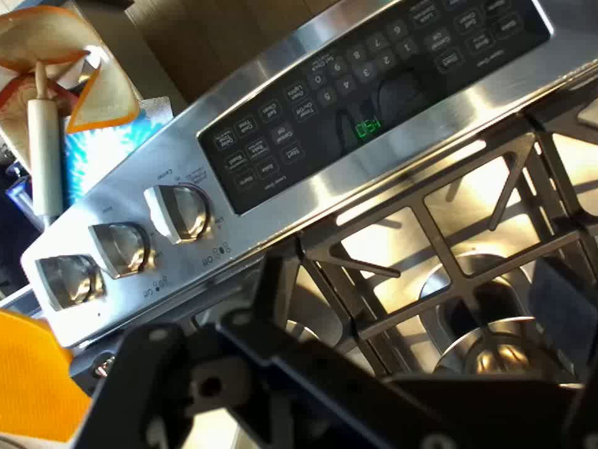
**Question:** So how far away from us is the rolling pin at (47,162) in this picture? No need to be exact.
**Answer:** 1.07 meters

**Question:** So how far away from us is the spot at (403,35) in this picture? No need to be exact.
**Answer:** 0.37 meters

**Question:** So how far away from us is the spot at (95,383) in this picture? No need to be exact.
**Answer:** 0.47 meters

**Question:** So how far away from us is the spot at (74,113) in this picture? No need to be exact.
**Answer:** 1.05 meters

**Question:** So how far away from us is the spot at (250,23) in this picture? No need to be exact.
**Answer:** 1.19 meters

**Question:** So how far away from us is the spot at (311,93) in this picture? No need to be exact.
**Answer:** 0.39 meters

